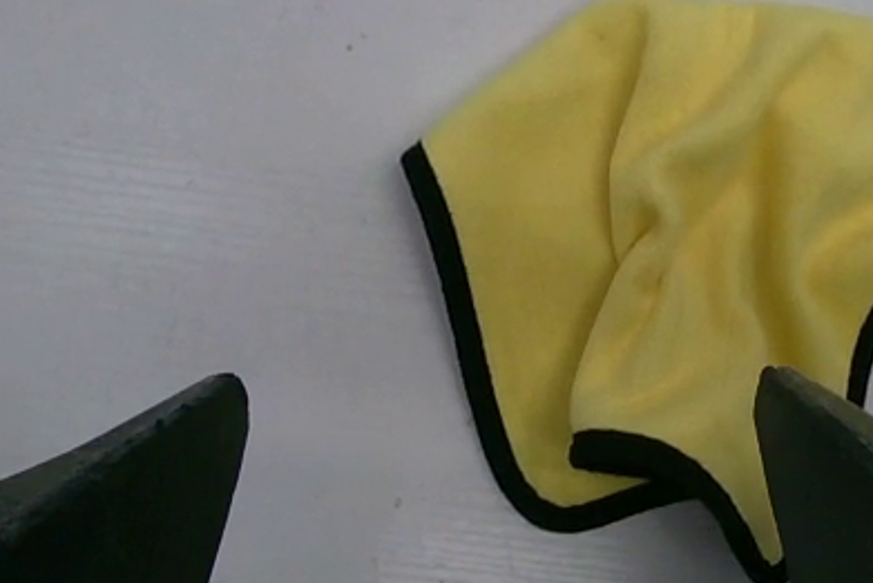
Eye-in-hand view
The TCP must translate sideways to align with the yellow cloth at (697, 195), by 6.2 centimeters right.
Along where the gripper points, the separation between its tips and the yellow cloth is 14.0 centimeters.
